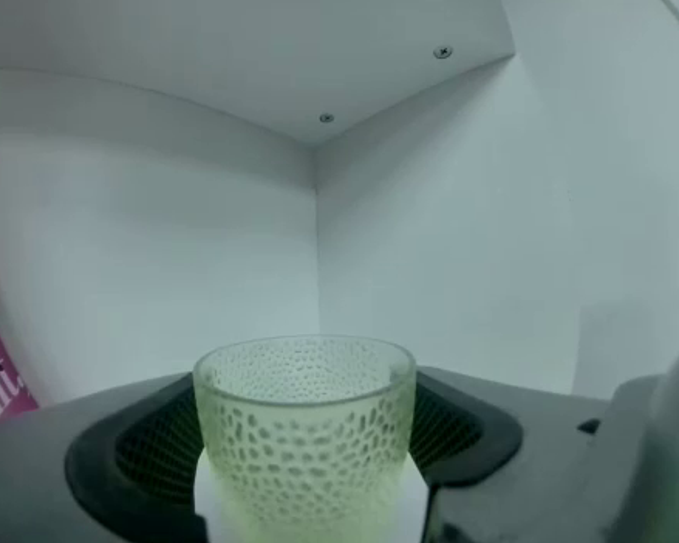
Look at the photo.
Prompt: Which of these is closer to the viewer: the spot at (x=262, y=330) or the spot at (x=466, y=338)?
Response: the spot at (x=466, y=338)

Prompt: Figure out whether the spot at (x=415, y=197) or the spot at (x=330, y=161) is nearer the camera.
Response: the spot at (x=415, y=197)

Prompt: Guess how far the spot at (x=283, y=319) is from the lens.
Response: 22.9 cm

Prompt: The spot at (x=254, y=87) — depth?
Response: 15.8 cm

